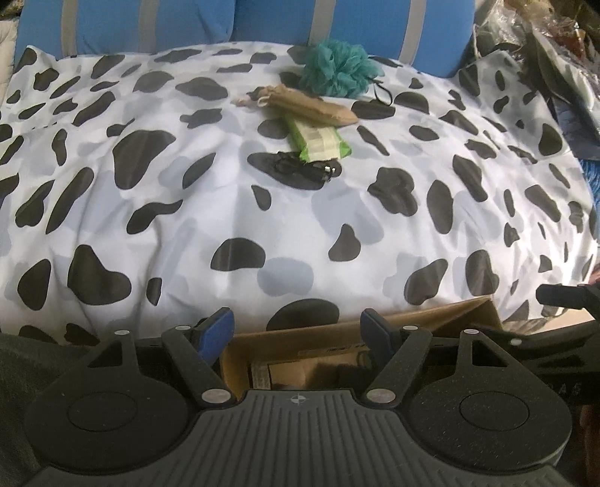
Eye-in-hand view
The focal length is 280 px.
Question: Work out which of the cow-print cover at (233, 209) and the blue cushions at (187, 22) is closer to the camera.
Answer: the cow-print cover

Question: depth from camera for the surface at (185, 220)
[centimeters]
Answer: about 22.9 centimeters

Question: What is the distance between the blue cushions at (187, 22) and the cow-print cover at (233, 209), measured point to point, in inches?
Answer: about 19.9 inches

